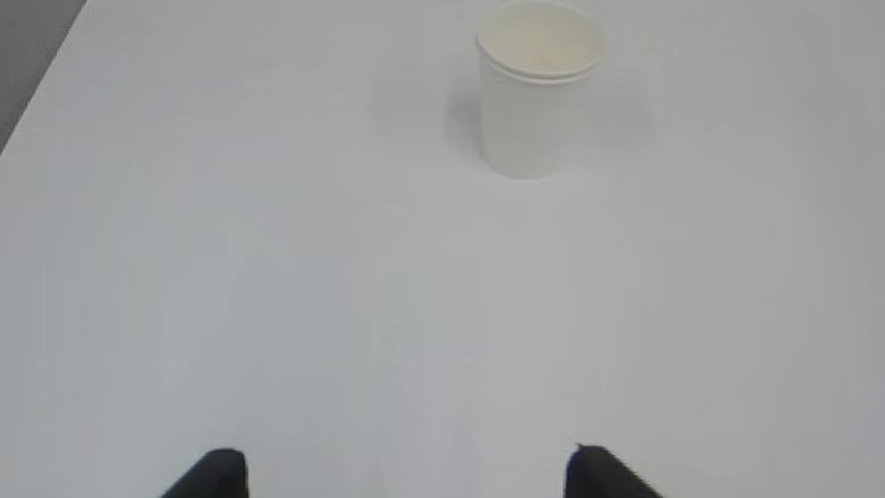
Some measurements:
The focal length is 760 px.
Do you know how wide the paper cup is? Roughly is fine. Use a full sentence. A grasp on the paper cup requires a jaw opening of about 6 cm.
